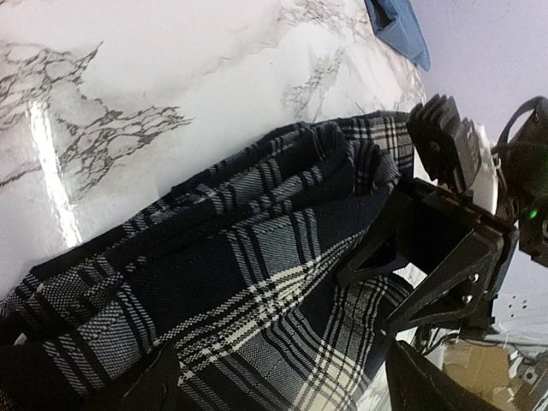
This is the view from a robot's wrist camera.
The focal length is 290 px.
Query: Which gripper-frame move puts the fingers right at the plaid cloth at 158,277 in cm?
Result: left by 4.4 centimetres, up by 2.5 centimetres, forward by 1.5 centimetres
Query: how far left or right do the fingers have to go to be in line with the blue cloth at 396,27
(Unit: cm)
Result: right by 15.3 centimetres
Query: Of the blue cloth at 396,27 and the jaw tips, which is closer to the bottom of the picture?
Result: the jaw tips
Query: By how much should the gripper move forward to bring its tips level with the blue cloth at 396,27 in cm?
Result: 31.7 centimetres
